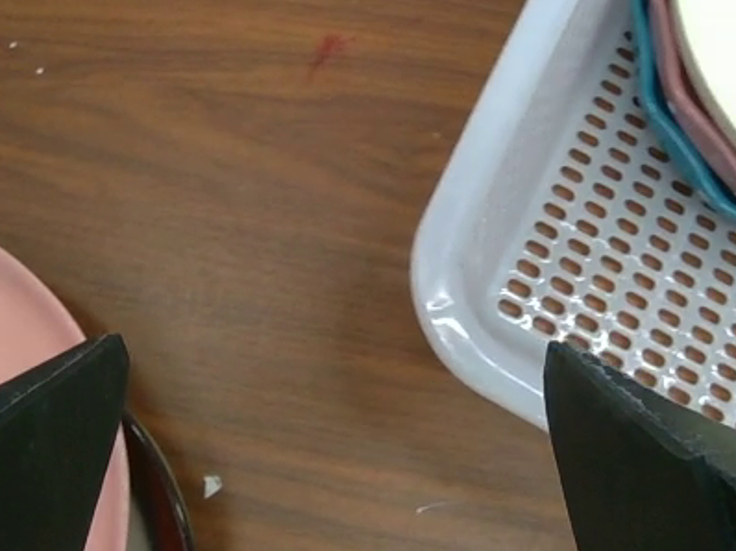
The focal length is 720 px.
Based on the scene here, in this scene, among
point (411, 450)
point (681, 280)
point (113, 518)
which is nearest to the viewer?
point (113, 518)

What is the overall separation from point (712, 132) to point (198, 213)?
0.674 feet

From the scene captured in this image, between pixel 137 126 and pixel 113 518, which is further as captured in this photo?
pixel 137 126

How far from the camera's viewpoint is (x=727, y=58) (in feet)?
0.918

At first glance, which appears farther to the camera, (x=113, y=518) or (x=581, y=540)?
(x=113, y=518)

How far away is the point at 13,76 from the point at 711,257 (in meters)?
0.310

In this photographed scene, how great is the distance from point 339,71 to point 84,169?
117 mm

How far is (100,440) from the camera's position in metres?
0.136

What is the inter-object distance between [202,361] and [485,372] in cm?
13.7

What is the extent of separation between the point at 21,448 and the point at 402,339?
20.4 centimetres

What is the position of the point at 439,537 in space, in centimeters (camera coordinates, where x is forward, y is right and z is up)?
(28.6, 2.8, -10.2)

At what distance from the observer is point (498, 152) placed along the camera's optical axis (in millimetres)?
206

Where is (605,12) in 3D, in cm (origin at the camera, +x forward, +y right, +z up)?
(31.1, 10.5, 11.7)

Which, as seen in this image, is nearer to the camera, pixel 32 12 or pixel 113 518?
pixel 113 518

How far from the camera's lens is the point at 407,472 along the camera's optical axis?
0.289 m

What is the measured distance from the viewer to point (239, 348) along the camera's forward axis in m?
0.291

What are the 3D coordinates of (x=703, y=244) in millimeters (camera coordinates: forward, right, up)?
(313, 147, 14)

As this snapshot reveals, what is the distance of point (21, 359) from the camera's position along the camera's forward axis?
23.5 cm

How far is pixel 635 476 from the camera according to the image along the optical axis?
0.328ft

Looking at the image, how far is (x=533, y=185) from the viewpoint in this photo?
1.003 feet

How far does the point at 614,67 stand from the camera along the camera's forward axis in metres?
0.325

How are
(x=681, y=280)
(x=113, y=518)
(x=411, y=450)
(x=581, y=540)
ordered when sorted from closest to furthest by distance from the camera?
(x=581, y=540), (x=113, y=518), (x=411, y=450), (x=681, y=280)

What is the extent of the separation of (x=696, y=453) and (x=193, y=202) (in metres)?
0.246
